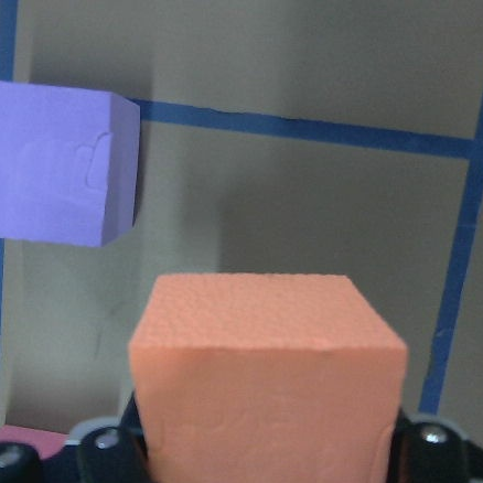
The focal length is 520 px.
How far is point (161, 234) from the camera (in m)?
0.268
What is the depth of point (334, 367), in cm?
10.7
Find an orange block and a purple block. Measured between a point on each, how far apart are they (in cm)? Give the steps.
Orange block: pixel (268, 377), depth ≈ 10.7 cm
Purple block: pixel (50, 151), depth ≈ 20.4 cm
Gap across the image ≈ 10.3 cm
Depth gap = 20.4 - 10.7 = 9.7 cm
Total distance = √(gap across the image² + depth gap²) = √(10.3² + 9.7²) = 14.1 cm
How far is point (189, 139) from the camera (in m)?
0.259
